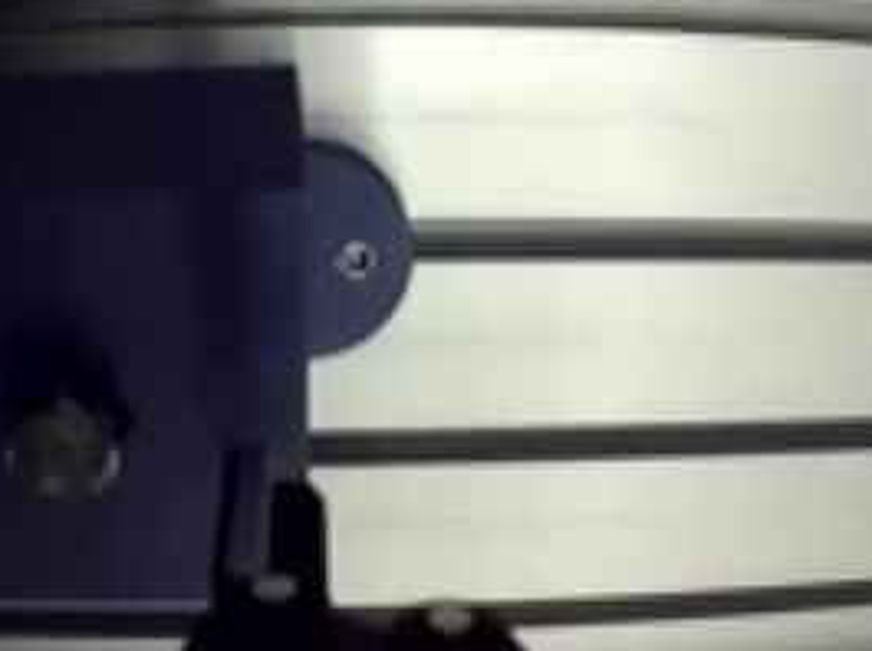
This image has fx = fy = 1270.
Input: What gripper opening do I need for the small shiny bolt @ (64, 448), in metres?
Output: Just about 0.017 metres.
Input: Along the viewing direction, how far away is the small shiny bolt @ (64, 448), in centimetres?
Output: Somewhere near 18.6 centimetres.
